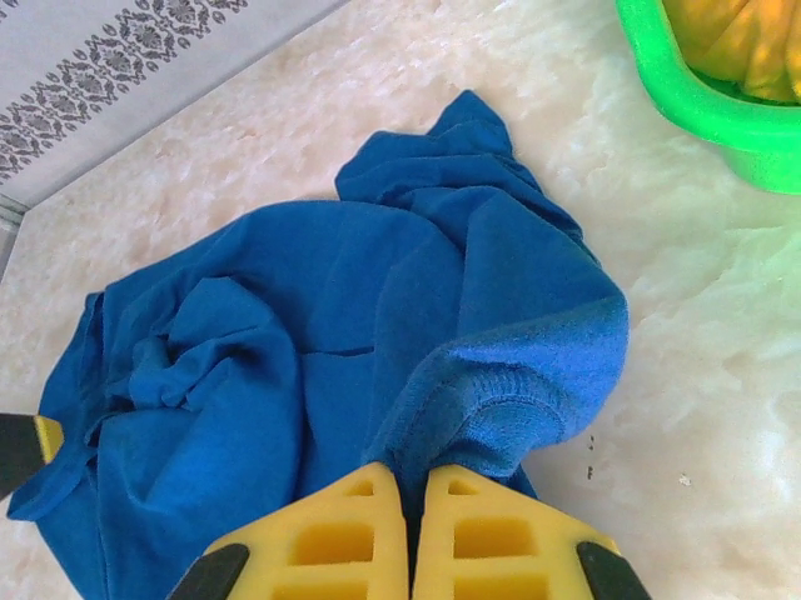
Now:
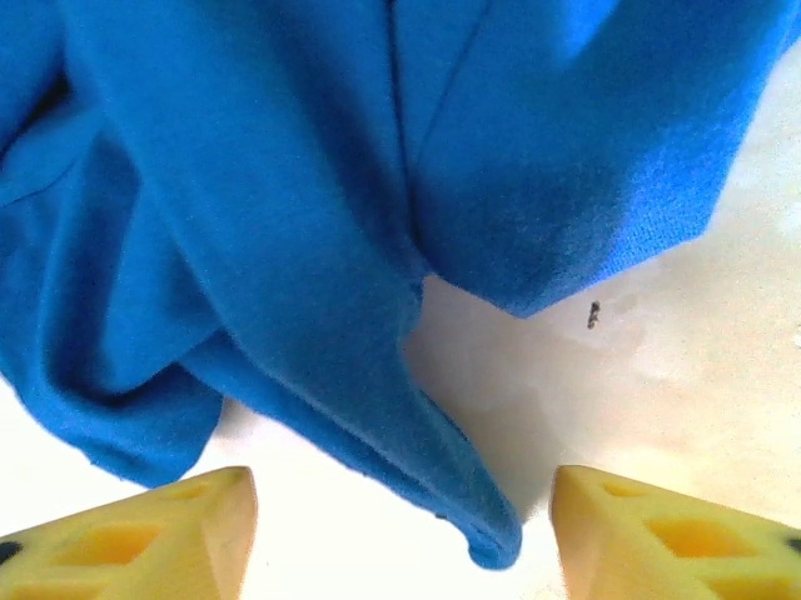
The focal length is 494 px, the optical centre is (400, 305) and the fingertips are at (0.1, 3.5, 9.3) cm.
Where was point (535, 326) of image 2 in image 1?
[561, 479]
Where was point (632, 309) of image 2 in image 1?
[608, 469]
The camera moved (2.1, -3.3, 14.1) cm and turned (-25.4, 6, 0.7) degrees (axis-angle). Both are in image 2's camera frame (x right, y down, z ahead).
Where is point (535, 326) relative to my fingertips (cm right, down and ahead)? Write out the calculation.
Match in image 1: (561, 479)
Lens distortion: small
Without the rotation = (561, 479) rotated by (25.4, -6, -0.7) degrees = (499, 250)
Disparity in y = 250 - 326 = -76 px
Pixels from centre = 250 - 305 = -55 px
Depth = (focal length * move down - pixels from centre * move ahead) / disparity = (494 * (-3.3) - (-55) * 14.1) / (-76) = (-1630.2 - (-775.5)) / (-76) = -854.7 / (-76) = 11.2 cm
Right of the camera = (x - centre x) * depth / focal length = (535 - 400) * 11.2 / 494 = 3.1 cm
Down from the camera = (y - centre y) * depth / focal length = (326 - 305) * 11.2 / 494 = 0.5 cm
Offset = (right, down, depth) - fingertips = (3.1, 0.5, 11.2) - (0.1, 3.5, 9.3) = (3.0, -3.0, 1.9) cm
Would closing now pinch that exact spot? no
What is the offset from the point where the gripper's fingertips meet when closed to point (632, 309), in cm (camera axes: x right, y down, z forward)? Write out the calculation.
Match in image 1: (608, 469)
Lens distortion: small
Without the rotation = (608, 469) rotated by (25.4, -6, -0.7) degrees = (542, 240)
Disparity in x = 542 - 632 = -90 px
Pixels from centre = 542 - 400 = 142 px
Depth = (focal length * move right - pixels from centre * move ahead) / disparity = (494 * 2.1 - 142 * 14.1) / (-90) = (1037.4 - 2002.2) / (-90) = -964.8 / (-90) = 10.7 cm
Right of the camera = (x - centre x) * depth / focal length = (632 - 400) * 10.7 / 494 = 5.0 cm
Down from the camera = (y - centre y) * depth / focal length = (309 - 305) * 10.7 / 494 = 0.1 cm
Offset = (right, down, depth) - fingertips = (5.0, 0.1, 10.7) - (0.1, 3.5, 9.3) = (4.9, -3.4, 1.4) cm
Would closing now pinch that exact spot? no
